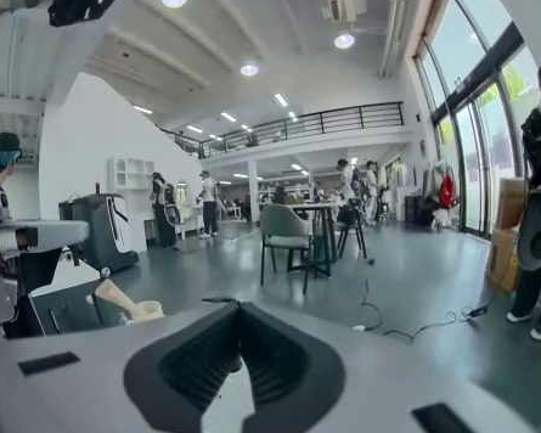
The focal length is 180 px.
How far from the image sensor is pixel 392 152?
6.15 meters

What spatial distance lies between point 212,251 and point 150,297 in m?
1.63

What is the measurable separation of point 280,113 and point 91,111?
7.20 meters

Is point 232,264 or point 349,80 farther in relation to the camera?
point 349,80

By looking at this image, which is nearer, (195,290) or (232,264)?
(195,290)

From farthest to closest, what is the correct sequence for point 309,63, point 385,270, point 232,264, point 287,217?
1. point 309,63
2. point 232,264
3. point 385,270
4. point 287,217

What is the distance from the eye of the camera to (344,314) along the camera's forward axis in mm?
1217

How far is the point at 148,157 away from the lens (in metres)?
3.40

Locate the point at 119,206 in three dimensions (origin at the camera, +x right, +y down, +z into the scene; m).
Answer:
(-1.991, -0.128, 1.943)

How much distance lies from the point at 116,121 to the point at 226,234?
364.7 cm

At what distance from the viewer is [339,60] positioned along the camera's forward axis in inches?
202.37

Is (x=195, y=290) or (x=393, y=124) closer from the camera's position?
(x=195, y=290)

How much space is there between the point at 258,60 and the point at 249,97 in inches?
60.12

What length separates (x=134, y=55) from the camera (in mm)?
3688

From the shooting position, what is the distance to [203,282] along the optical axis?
5.919 feet

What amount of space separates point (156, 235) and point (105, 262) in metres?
2.01

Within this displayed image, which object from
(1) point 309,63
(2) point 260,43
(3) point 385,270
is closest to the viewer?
(3) point 385,270

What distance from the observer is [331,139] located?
5538 millimetres

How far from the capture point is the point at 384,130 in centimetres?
496.1

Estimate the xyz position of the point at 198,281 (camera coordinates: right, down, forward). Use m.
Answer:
(-0.768, 0.720, 1.838)

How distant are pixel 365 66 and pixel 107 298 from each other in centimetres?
797.7

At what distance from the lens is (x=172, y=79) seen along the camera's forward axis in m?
5.49

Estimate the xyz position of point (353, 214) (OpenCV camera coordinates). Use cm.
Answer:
(108.6, -2.0, 234.6)
